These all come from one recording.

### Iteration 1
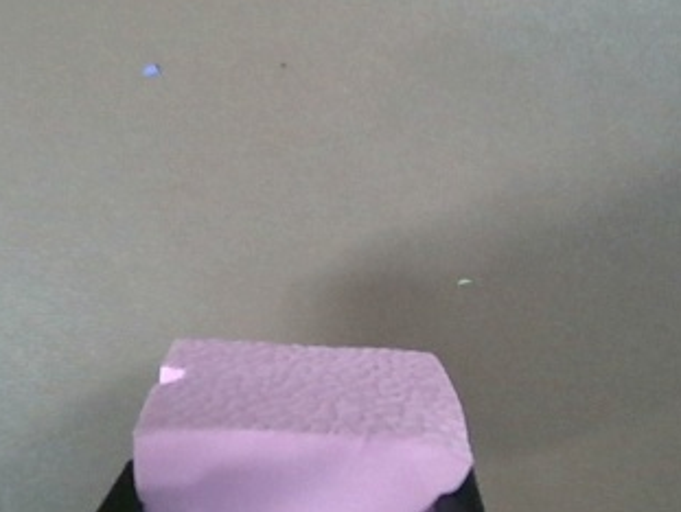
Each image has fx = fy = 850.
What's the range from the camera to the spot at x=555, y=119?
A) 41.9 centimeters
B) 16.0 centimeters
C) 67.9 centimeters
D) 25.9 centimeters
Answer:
D

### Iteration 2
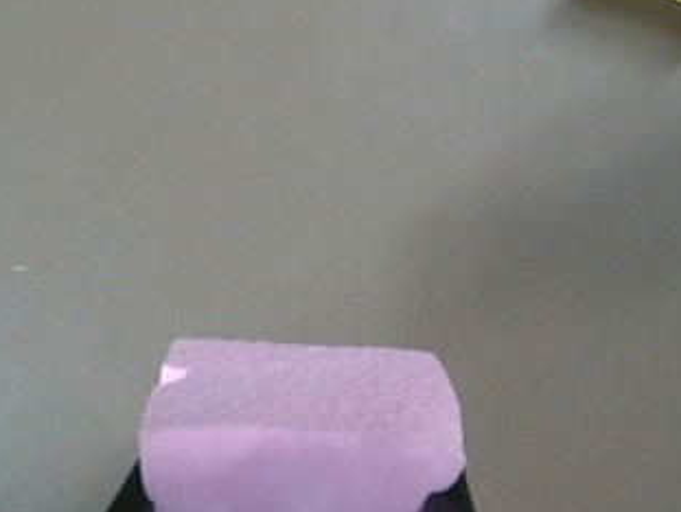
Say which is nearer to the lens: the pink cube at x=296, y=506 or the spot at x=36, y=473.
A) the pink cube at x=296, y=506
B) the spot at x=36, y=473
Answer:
A
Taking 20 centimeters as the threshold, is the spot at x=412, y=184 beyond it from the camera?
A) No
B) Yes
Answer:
B
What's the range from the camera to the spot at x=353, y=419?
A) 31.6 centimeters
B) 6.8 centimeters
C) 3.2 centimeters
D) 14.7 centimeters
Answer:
D

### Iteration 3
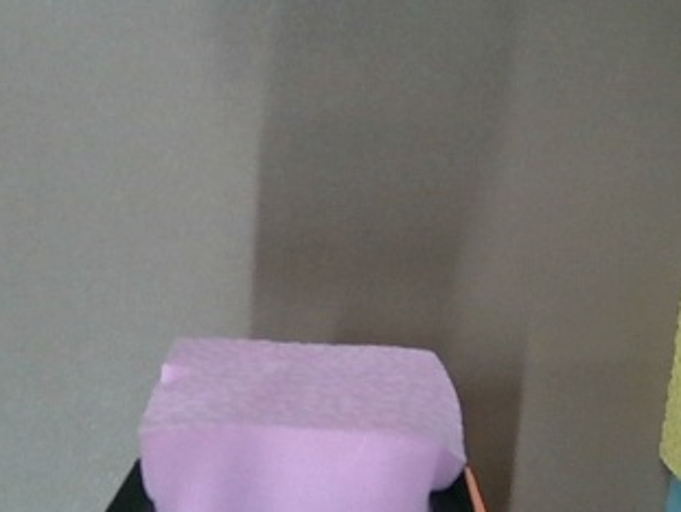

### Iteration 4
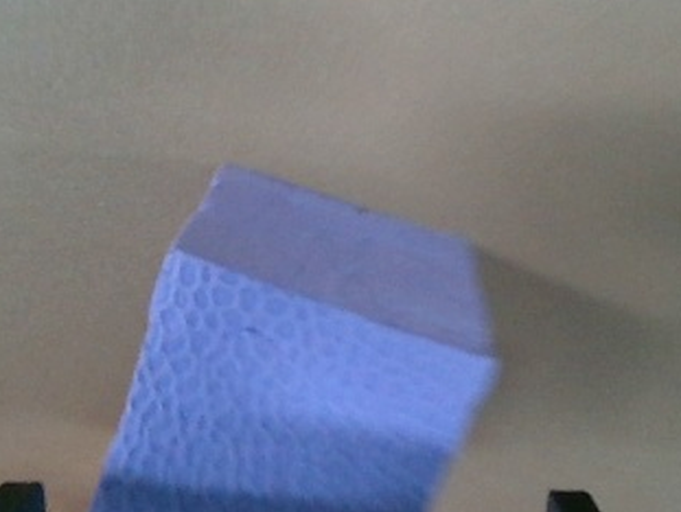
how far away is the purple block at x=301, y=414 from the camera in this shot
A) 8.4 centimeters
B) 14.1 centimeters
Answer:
B
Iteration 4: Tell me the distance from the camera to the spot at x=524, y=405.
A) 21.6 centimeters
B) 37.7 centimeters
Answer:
A
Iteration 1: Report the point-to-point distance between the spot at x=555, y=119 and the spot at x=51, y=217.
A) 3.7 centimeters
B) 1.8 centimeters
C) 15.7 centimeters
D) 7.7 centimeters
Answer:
C
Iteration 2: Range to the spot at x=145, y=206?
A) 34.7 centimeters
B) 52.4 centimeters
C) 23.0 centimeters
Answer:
A
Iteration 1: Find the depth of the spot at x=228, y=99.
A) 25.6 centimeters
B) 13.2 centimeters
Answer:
A
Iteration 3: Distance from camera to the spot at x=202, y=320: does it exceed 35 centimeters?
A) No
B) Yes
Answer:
A
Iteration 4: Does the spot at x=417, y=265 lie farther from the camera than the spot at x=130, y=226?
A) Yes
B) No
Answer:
B
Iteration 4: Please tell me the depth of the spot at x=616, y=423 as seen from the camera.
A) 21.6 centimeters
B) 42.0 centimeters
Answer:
A
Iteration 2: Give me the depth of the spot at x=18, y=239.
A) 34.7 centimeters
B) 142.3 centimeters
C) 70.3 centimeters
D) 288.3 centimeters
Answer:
A
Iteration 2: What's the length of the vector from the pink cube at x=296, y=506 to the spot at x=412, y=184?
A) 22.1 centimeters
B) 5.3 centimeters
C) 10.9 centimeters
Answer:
A
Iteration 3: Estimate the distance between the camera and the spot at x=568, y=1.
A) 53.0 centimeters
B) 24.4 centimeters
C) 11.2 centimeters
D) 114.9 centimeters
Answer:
B
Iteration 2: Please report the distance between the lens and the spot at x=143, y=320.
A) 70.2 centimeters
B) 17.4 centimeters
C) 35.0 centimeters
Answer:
C
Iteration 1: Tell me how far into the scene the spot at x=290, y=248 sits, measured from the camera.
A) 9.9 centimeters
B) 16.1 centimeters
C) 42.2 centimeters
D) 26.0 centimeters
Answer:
D
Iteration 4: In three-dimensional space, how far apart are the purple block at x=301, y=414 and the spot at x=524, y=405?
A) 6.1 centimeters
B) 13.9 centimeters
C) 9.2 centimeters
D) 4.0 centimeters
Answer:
C
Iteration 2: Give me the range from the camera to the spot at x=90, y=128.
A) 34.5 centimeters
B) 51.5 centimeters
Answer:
A
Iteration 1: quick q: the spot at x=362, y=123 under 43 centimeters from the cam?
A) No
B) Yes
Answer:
B
